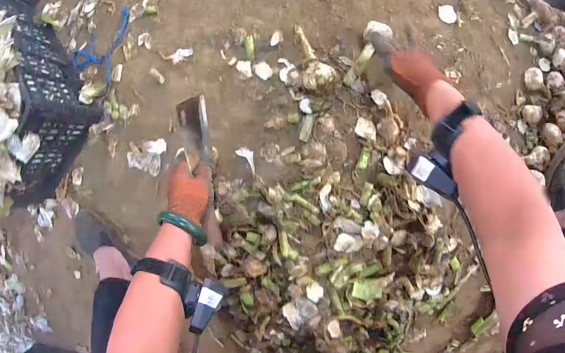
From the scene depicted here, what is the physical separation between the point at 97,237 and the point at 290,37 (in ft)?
1.869

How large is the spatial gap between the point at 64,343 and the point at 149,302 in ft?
2.265

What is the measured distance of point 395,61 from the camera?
335mm

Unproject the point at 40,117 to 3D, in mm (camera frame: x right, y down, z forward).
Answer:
(-425, -97, 381)

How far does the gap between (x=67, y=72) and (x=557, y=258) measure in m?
0.859

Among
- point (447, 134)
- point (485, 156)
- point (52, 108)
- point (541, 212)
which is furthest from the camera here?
point (52, 108)

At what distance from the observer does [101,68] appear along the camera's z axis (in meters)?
0.515

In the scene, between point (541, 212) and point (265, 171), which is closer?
point (541, 212)

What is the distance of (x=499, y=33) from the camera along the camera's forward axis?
16.53 inches

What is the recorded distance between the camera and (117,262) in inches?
19.21

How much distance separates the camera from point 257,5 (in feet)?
1.532

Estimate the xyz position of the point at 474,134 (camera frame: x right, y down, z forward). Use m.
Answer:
(0.189, -0.040, 0.245)

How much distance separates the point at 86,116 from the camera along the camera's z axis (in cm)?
49.5

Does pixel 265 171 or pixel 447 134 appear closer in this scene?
pixel 447 134

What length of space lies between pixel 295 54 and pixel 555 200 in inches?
21.84

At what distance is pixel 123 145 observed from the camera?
528 millimetres

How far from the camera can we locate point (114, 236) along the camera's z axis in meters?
0.548

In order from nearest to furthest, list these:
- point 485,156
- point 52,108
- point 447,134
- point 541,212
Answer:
point 541,212
point 485,156
point 447,134
point 52,108

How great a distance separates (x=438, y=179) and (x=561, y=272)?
177mm

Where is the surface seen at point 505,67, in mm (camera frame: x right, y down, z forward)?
(441, -212, 432)

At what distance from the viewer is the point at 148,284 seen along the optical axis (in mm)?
279

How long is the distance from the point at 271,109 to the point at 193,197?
7.55 inches

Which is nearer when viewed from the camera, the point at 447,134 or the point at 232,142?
the point at 447,134
